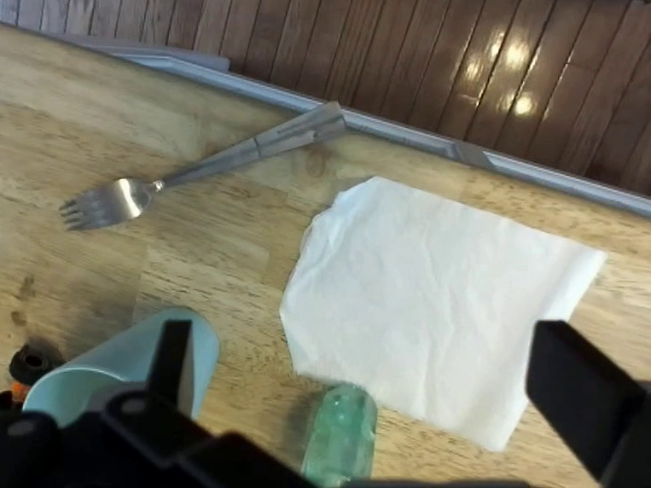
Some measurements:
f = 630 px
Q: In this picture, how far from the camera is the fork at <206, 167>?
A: 0.393m.
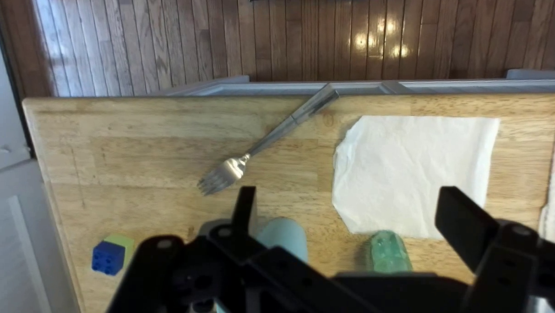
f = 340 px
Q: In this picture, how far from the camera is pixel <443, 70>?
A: 1.173m.
